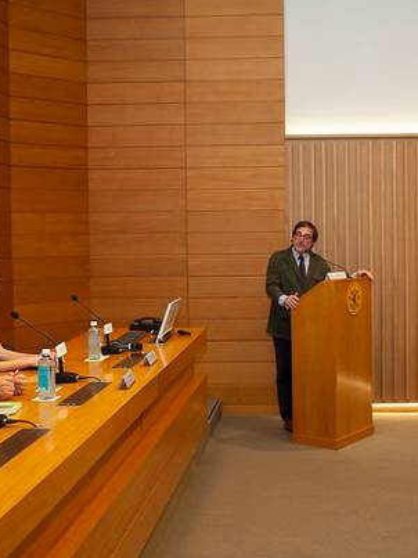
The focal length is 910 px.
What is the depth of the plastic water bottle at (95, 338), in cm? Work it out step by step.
Endpoints: (94, 320), (95, 361)
Actual span: about 21.1 cm
Apparent span = sqrt((95 - 94)^2 + (361 - 320)^2) = 41 px
Distance = focal length * actual span / apparent span = 910 * 21.1 / 41 = 468.3 cm
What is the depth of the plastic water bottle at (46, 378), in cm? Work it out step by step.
Endpoints: (46, 348), (46, 401)
Actual span: about 20.5 cm
Apparent span = 401 - 348 = 53 px
Distance = focal length * actual span / apparent span = 910 * 20.5 / 53 = 352.0 cm
